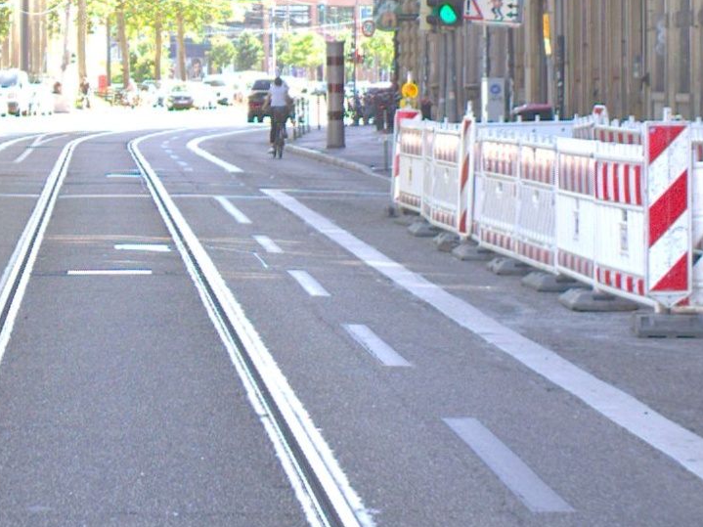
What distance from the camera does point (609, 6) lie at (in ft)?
175

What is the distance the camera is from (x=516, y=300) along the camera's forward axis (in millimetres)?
22562

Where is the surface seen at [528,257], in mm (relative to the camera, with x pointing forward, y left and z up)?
(26853, -1403, 52)

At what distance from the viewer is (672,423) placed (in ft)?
47.7

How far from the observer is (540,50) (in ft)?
201

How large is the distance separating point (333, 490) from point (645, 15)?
37606 millimetres

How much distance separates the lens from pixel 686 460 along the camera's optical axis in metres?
13.2

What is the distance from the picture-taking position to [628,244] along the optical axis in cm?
2265

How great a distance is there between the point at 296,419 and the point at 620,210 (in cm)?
849

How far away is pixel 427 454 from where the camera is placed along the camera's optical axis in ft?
43.6

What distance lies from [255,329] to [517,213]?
9.20 m

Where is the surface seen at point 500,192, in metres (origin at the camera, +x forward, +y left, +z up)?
(29.87, -1.32, 0.63)

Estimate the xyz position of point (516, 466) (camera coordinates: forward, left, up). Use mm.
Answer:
(12865, -626, -768)

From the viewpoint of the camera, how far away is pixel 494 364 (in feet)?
57.5

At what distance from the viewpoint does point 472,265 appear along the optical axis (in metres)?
26.7
